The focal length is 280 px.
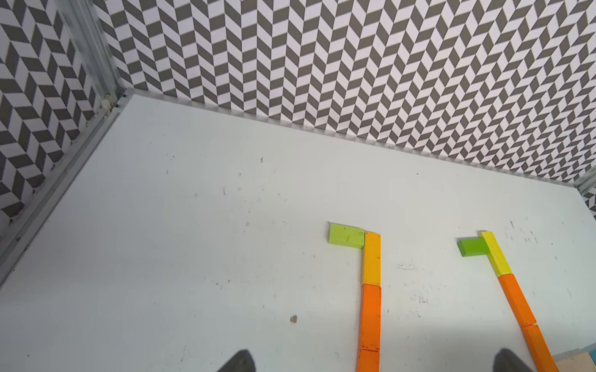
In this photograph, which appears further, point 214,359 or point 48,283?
point 48,283

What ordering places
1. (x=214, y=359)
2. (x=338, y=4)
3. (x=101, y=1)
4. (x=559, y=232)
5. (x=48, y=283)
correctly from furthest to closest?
(x=559, y=232) > (x=101, y=1) > (x=338, y=4) > (x=48, y=283) > (x=214, y=359)

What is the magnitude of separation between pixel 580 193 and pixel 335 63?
76.9 cm

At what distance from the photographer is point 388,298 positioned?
1.407ft

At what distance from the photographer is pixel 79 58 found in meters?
0.546

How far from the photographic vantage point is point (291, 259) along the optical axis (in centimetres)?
45.1

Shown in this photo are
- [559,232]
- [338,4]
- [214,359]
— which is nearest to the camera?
[214,359]

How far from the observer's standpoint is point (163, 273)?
42.3 cm

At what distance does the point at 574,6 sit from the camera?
1.289ft

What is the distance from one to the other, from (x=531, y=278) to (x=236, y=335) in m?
0.546

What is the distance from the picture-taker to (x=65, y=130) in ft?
1.744

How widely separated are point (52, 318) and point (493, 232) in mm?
710

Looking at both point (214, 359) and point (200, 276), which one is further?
point (200, 276)

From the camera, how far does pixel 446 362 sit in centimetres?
38.0

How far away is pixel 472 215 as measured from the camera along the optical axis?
560 millimetres

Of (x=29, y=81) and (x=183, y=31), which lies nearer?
(x=29, y=81)

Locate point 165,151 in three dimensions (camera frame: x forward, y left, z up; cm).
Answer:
(55.5, 22.1, 5.5)

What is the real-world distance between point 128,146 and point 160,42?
0.174 m

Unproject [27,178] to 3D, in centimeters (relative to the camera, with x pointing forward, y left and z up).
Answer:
(47.8, 35.8, 0.8)

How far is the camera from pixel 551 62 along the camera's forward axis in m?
0.460

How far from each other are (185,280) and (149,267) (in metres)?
0.049

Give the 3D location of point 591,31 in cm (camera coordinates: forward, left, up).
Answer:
(41.3, -51.8, 26.2)

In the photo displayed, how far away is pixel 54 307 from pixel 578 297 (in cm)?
84.6
